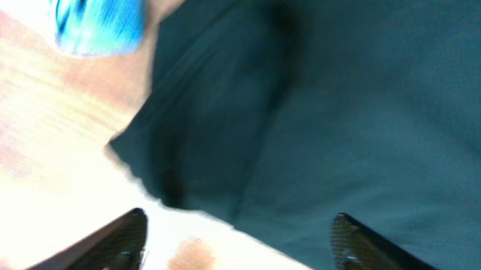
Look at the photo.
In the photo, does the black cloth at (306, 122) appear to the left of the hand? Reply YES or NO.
NO.
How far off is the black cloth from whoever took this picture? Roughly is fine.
179 mm.
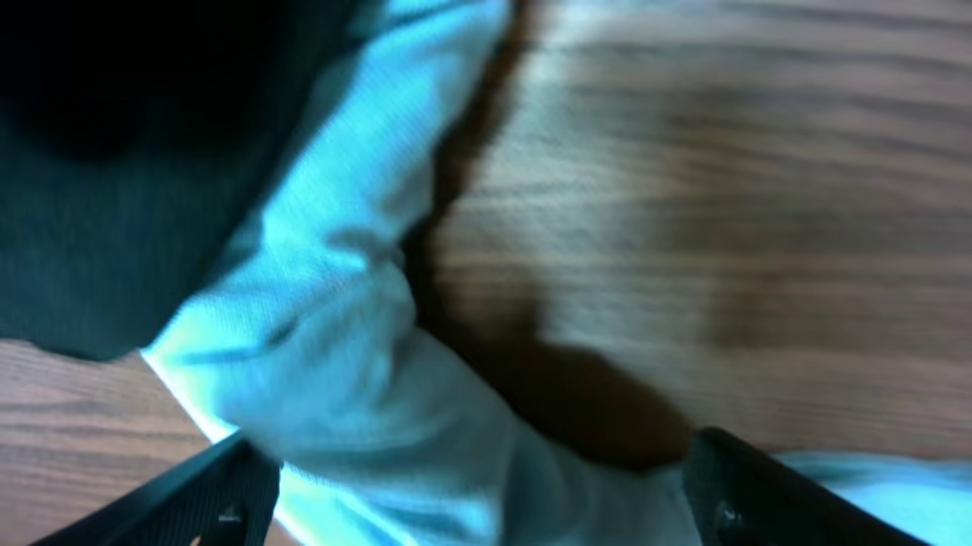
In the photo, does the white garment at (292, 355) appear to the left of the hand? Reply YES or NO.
YES.
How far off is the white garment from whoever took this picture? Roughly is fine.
93 mm.
